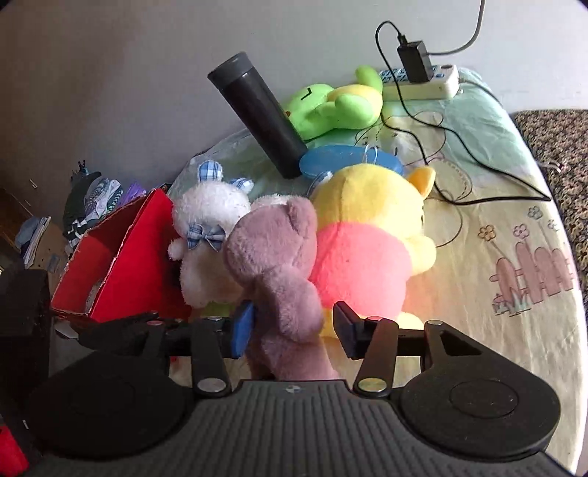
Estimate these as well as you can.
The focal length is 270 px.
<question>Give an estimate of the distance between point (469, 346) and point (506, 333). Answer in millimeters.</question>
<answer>142</answer>
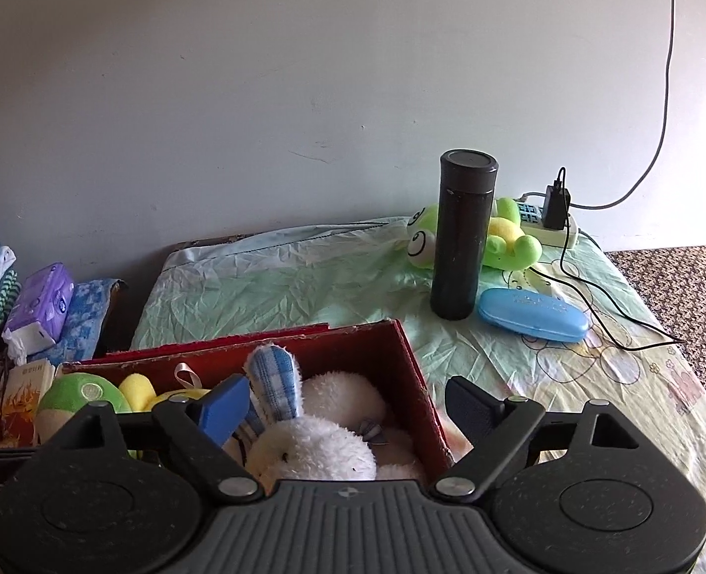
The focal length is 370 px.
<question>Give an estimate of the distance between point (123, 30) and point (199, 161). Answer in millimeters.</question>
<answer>263</answer>
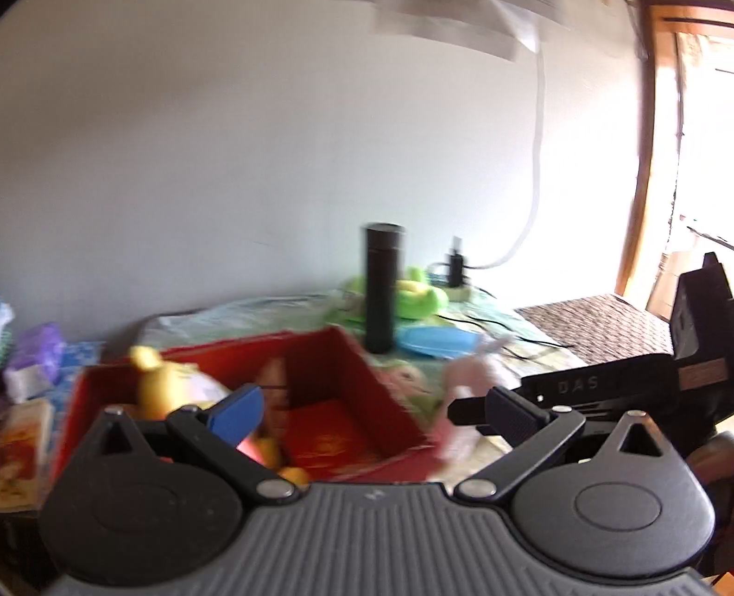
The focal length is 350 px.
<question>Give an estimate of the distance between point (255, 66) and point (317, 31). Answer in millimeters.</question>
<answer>142</answer>
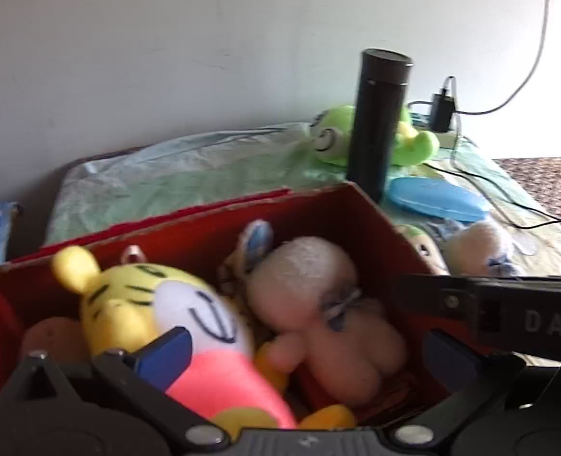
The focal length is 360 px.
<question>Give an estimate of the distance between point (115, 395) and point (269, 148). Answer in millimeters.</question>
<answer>513</answer>
